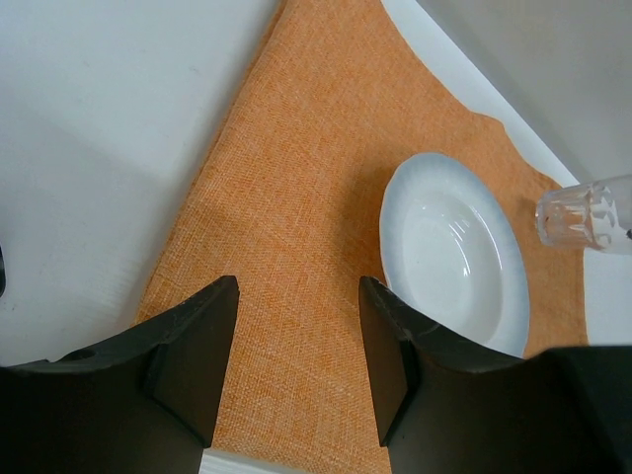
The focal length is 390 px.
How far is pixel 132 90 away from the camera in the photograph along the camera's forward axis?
215 mm

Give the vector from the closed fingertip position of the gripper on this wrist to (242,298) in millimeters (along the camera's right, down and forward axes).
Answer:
(-35, 14, 56)

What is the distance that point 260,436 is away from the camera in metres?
0.186

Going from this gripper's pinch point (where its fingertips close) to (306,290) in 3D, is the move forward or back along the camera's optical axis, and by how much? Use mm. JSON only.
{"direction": "forward", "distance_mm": 86}

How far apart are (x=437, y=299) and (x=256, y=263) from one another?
159 mm

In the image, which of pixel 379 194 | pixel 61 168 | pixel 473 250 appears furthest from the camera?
pixel 473 250

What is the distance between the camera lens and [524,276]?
34.0 cm

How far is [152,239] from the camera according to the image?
20.0 cm

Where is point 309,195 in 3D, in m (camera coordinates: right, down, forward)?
(-0.006, -0.032, 0.258)

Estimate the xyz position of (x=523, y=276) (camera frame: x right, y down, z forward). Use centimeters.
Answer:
(18.1, 3.0, 33.9)

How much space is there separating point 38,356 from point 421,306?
23.4 centimetres

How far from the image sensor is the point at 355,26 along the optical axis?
31.9cm

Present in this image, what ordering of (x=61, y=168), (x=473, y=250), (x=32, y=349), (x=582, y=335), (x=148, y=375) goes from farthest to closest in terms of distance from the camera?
(x=582, y=335) → (x=473, y=250) → (x=61, y=168) → (x=32, y=349) → (x=148, y=375)

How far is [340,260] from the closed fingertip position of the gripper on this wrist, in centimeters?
11.5

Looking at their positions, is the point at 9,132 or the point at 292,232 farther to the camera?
the point at 292,232

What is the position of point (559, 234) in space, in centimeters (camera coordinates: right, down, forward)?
(26.7, -0.9, 42.4)

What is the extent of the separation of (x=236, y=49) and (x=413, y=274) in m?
0.206

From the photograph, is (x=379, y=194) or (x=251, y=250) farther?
(x=379, y=194)

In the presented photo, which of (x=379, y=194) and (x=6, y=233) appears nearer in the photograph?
(x=6, y=233)

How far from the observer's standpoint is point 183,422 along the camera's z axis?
8.9cm

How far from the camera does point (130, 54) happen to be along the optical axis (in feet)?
0.722

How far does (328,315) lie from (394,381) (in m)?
0.152

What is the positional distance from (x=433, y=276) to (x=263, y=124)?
175 millimetres

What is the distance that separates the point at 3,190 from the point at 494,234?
0.340 metres

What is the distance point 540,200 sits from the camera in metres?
0.442

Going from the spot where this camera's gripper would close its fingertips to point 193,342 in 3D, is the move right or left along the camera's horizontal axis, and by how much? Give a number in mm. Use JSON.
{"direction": "left", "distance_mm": 25}

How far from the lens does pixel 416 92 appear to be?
363mm
